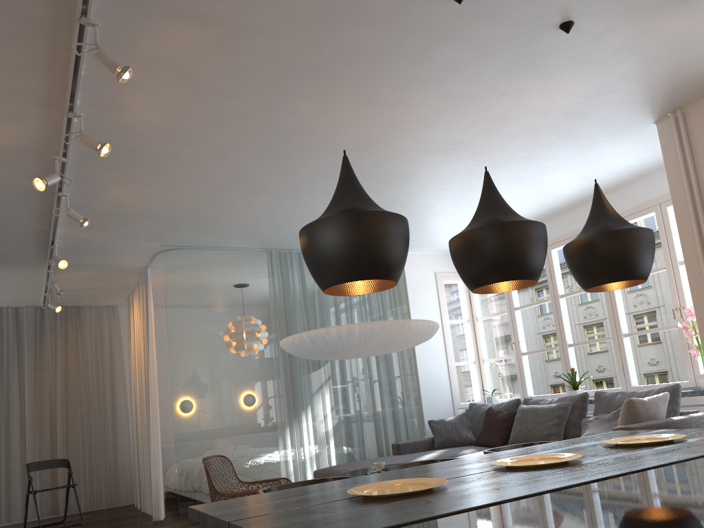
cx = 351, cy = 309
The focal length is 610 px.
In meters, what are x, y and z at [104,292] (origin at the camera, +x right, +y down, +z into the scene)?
(-3.18, -0.22, 7.80)

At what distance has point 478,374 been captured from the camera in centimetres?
763

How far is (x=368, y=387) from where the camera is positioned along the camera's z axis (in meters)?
6.87

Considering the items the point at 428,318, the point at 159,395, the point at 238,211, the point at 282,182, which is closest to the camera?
the point at 282,182

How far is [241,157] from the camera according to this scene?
13.9 ft

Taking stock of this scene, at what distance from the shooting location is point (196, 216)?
17.6ft

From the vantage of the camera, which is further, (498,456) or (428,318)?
(428,318)

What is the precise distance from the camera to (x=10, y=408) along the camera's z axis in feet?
25.5

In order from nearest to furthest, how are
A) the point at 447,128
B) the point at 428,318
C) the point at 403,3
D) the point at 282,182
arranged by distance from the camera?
the point at 403,3, the point at 447,128, the point at 282,182, the point at 428,318

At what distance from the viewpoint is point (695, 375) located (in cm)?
521

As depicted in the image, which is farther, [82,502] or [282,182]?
[82,502]

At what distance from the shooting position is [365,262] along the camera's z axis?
2081 mm

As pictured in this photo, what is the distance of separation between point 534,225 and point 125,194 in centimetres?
339

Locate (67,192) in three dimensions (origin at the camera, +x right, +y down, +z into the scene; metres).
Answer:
(-2.11, -0.87, 4.51)

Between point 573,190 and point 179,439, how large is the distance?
445 cm

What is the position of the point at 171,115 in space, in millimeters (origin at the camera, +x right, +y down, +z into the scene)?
(-1060, -1143, 3572)

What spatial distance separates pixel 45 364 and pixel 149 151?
5.19 meters

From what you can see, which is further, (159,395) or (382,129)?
(159,395)

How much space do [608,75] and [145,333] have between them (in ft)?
17.5

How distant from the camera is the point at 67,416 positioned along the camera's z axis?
26.3ft

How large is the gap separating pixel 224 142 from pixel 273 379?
118 inches

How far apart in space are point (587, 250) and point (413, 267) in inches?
185

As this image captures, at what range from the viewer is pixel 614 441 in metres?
2.86
